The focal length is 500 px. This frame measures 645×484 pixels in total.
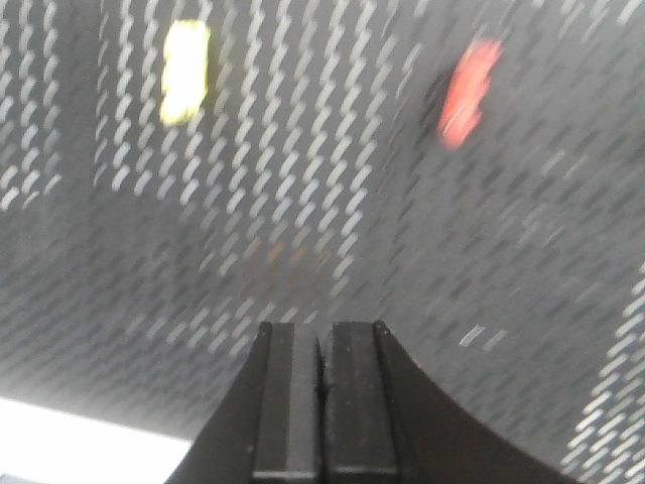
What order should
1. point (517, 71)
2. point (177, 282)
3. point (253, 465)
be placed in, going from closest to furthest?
point (253, 465) < point (517, 71) < point (177, 282)

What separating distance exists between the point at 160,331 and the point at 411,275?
198mm

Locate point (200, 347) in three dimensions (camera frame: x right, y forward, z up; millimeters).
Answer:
(-94, 388, -94)

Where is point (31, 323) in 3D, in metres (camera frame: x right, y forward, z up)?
(-0.231, 0.401, -0.077)

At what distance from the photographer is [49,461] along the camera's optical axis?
1.278ft

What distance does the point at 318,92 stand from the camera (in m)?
0.309

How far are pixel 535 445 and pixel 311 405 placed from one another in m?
0.362

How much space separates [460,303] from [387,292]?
50 mm

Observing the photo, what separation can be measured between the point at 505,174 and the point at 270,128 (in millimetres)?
151

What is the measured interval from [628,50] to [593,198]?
0.086 meters

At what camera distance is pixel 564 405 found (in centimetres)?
36.2

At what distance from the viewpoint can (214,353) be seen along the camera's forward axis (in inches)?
15.26

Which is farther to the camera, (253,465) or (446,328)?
(446,328)

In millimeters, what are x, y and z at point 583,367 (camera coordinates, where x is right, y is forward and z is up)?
(183, 350, -98)

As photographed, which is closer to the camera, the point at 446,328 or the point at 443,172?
the point at 443,172

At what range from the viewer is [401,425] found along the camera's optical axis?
74 mm

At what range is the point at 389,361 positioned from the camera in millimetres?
92

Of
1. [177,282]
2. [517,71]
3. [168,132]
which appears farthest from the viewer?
[177,282]

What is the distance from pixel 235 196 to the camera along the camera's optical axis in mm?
343

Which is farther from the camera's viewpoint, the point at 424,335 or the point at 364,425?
the point at 424,335

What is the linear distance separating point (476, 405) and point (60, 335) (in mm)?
327

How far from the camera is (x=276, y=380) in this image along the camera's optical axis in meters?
0.088

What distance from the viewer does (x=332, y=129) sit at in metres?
0.316
